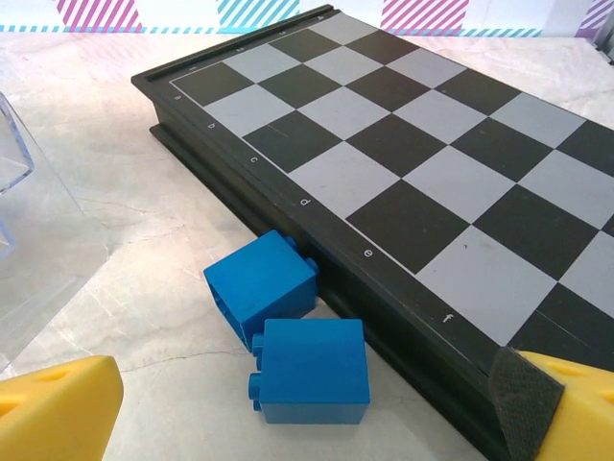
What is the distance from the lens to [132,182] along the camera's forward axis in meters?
0.243

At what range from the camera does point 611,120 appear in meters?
0.287

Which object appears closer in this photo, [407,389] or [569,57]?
[407,389]

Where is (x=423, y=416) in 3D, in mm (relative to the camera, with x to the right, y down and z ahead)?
(50, 76, 155)

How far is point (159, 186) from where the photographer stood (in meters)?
0.241

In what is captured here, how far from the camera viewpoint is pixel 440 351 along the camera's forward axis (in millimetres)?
133

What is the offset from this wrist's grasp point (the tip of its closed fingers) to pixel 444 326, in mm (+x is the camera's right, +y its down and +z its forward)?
(50, -1, 44)

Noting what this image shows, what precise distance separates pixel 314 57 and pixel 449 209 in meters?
0.157

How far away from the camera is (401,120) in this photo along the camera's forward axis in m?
0.216

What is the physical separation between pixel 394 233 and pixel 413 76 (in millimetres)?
137

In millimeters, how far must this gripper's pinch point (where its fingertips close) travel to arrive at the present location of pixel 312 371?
45

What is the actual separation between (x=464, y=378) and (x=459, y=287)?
3.4 centimetres

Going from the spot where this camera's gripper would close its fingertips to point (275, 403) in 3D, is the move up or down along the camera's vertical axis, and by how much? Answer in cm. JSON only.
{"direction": "down", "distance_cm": 2.5}

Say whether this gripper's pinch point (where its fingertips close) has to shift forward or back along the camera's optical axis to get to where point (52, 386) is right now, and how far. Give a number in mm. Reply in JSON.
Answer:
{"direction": "back", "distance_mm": 20}

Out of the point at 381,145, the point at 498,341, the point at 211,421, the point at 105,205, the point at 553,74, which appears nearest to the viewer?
the point at 498,341

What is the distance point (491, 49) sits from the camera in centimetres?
35.8

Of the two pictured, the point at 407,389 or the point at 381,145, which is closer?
the point at 407,389

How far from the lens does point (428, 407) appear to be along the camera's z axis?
0.157 m

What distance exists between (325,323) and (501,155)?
13.2 cm

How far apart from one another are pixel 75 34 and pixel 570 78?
0.473 m

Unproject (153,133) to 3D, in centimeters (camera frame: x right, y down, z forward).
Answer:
(-10.8, -7.1, 27.2)

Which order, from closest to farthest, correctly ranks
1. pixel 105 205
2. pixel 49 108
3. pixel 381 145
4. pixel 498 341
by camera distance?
pixel 498 341 → pixel 381 145 → pixel 105 205 → pixel 49 108

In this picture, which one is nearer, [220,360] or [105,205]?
[220,360]

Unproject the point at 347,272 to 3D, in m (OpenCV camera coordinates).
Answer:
(0.019, 0.017, 0.154)

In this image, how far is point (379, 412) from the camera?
0.512 ft

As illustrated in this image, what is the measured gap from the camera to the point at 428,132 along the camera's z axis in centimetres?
21.0

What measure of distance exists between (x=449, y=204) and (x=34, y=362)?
20.4 centimetres
